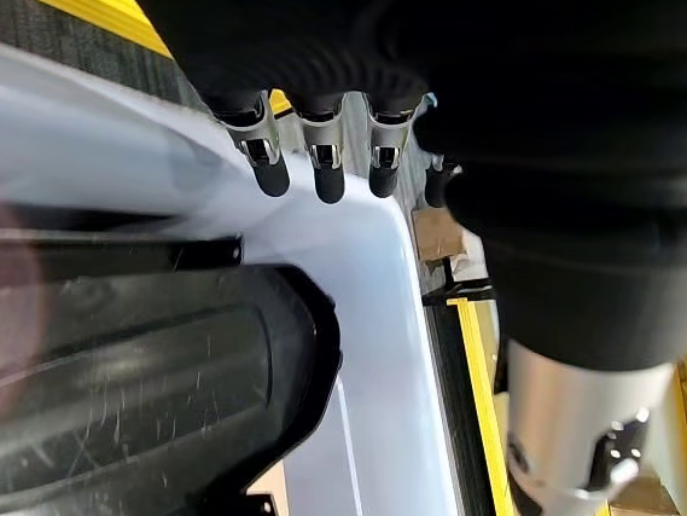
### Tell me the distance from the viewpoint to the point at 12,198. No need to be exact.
14 cm

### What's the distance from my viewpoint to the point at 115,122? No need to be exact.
12 cm

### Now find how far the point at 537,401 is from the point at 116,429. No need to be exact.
16 cm

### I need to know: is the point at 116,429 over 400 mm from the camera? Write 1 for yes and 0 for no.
0

